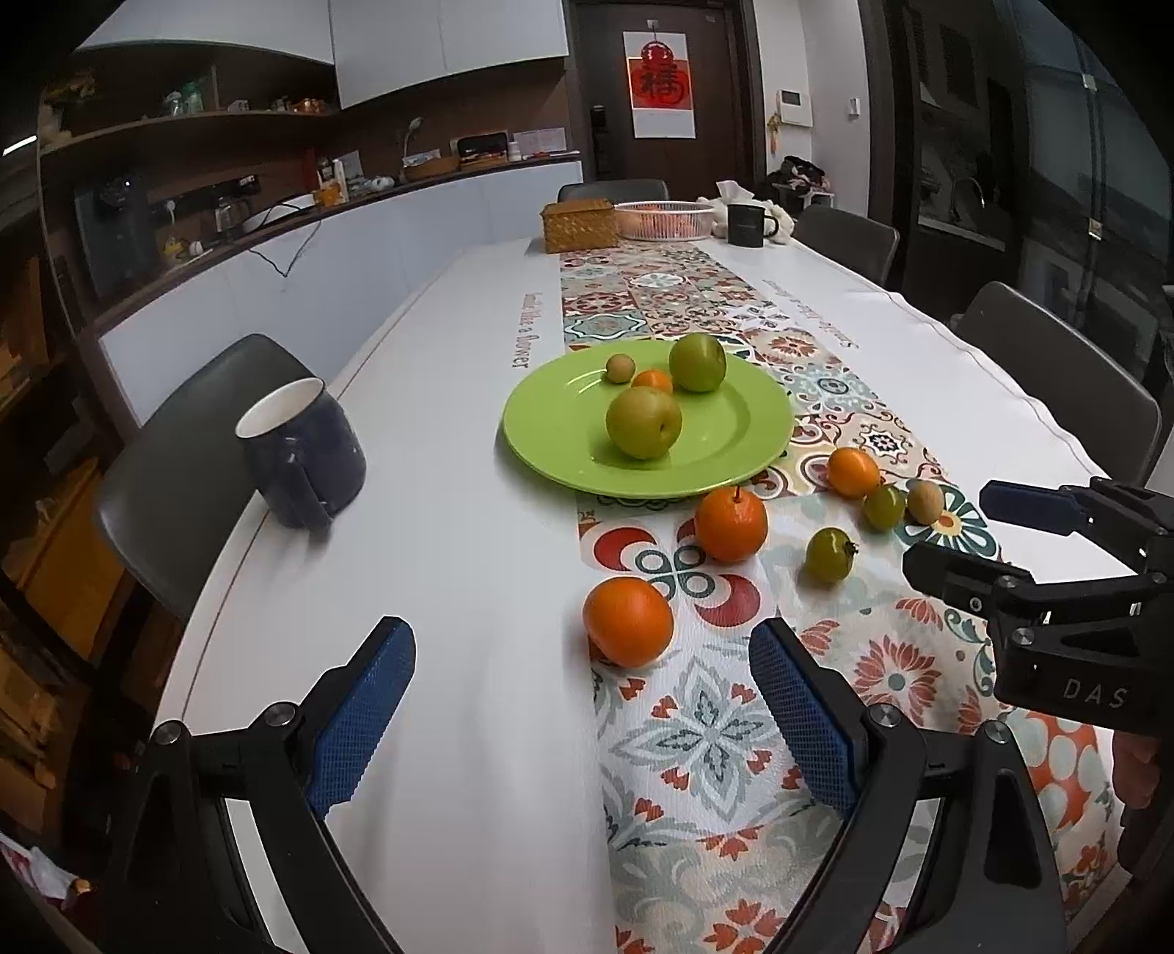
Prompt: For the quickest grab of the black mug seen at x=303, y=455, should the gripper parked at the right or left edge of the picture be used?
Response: left

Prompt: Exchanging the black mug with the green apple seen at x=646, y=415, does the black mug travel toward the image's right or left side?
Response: right

